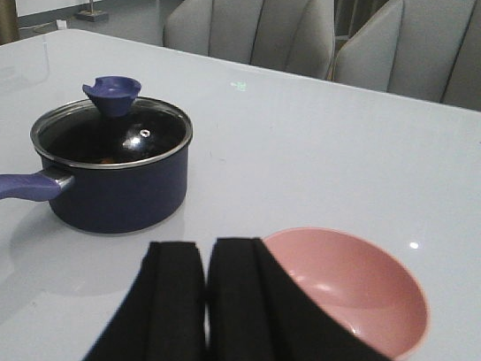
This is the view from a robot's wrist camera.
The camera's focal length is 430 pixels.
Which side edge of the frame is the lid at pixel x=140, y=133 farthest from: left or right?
Right
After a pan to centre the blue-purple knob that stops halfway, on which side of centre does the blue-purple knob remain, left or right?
Left
